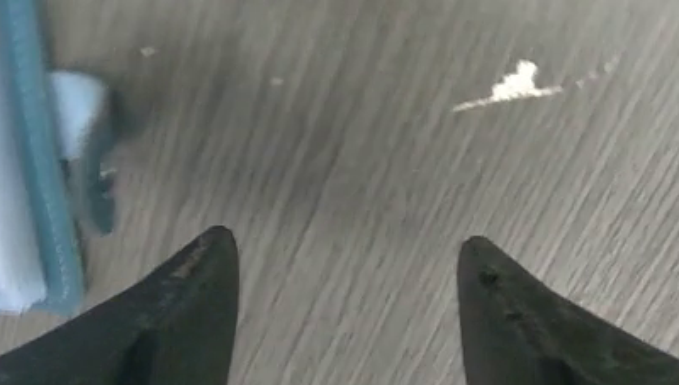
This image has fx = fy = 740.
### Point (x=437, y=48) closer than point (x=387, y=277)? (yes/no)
yes

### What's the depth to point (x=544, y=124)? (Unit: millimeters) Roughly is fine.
160

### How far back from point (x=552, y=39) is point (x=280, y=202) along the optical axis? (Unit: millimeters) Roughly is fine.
24

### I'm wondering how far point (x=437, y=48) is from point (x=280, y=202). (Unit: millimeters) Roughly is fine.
52

